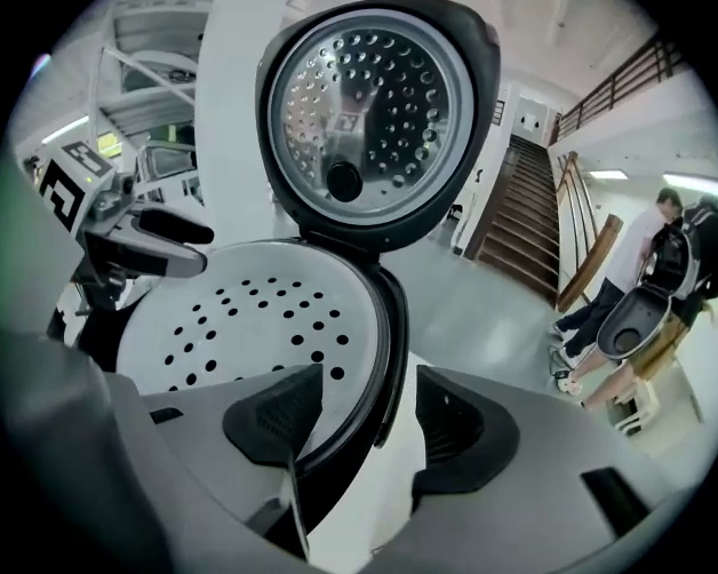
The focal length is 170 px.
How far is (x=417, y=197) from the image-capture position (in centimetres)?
14.5

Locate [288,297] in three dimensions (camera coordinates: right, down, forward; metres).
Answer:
(-0.063, 0.010, 0.150)

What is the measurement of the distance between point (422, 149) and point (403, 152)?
18mm

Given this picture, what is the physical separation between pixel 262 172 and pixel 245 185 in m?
0.093

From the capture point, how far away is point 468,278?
1614 millimetres

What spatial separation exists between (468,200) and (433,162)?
2.206 meters

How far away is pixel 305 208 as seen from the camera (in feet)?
0.698

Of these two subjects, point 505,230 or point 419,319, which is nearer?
point 419,319

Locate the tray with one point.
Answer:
(248,319)

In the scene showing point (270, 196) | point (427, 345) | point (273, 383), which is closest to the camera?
point (273, 383)

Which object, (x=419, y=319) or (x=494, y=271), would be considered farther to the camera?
(x=494, y=271)

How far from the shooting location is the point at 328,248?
0.232 meters

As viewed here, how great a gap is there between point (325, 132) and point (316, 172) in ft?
0.159

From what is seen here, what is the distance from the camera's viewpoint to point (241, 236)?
2.235 feet

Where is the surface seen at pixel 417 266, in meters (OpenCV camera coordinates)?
(0.600, -0.204, 1.695)

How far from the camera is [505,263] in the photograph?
1.703 meters

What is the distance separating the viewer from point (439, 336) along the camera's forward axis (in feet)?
3.730

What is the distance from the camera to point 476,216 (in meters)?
1.564
